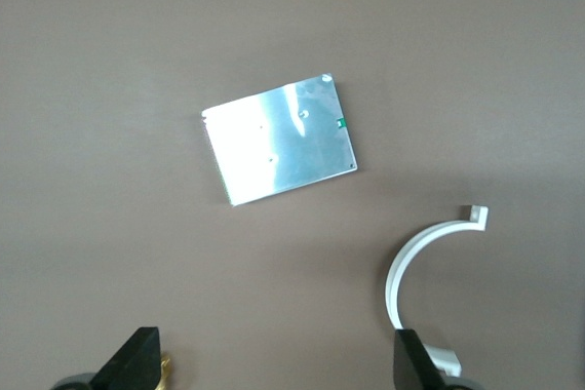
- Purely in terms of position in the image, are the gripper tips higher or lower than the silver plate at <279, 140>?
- In the image, the gripper tips appear lower than the silver plate at <279, 140>.
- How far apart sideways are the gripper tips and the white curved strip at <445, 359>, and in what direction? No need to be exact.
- It comes to 17 cm right.
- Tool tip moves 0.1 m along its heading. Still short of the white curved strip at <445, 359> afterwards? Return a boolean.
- True
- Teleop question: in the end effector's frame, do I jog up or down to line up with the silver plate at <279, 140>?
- Shift up.
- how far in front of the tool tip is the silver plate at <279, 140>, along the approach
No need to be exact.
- 24 cm more.
